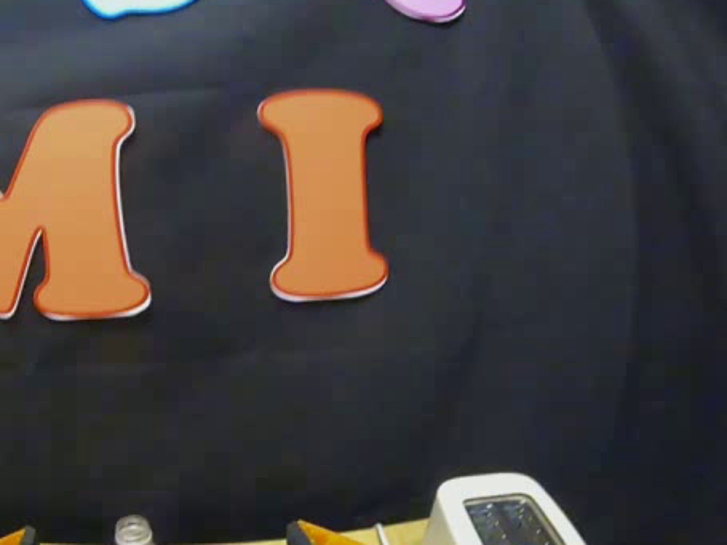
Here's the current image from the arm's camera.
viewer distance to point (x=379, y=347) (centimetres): 63.2
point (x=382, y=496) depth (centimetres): 65.6
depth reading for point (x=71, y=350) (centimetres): 55.5
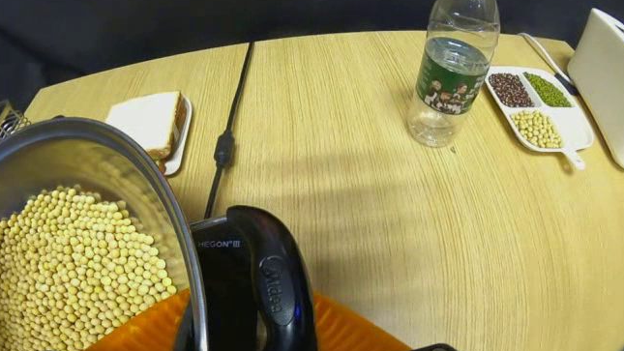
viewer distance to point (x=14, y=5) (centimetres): 31.1
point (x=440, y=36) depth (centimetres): 19.5
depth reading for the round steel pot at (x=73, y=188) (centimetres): 19.0
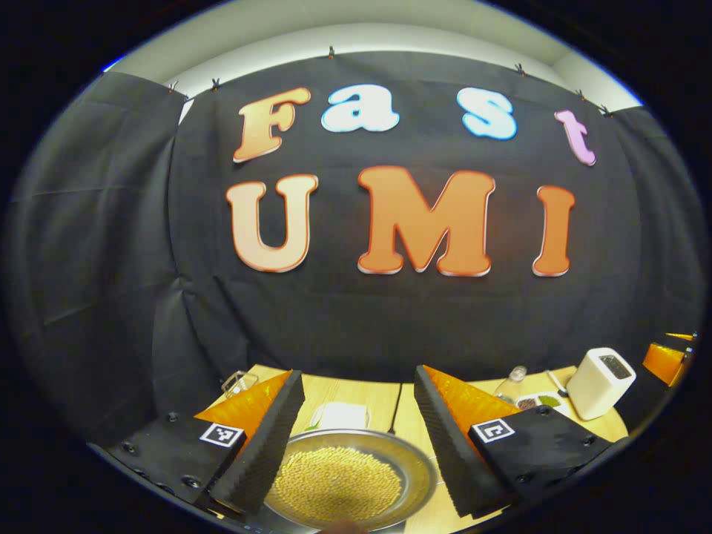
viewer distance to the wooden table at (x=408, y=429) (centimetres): 40.5
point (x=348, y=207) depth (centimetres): 59.0
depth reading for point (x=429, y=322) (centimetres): 60.5
